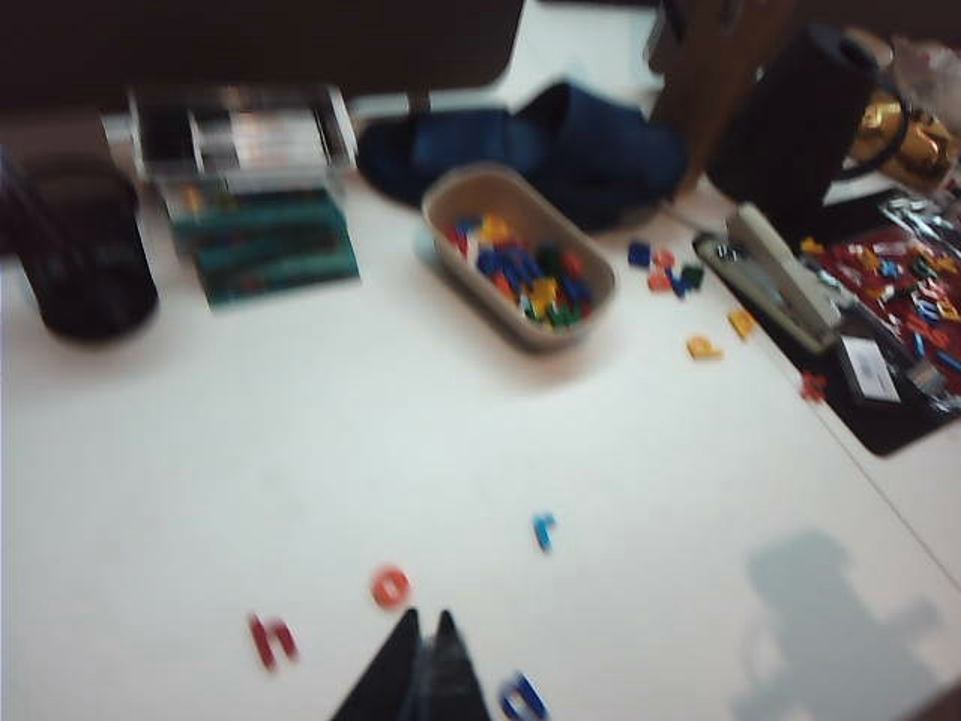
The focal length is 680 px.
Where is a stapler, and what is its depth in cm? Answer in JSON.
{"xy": [753, 259], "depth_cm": 71.3}
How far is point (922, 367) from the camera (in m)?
0.675
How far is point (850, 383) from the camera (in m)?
0.648
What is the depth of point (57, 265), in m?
0.471
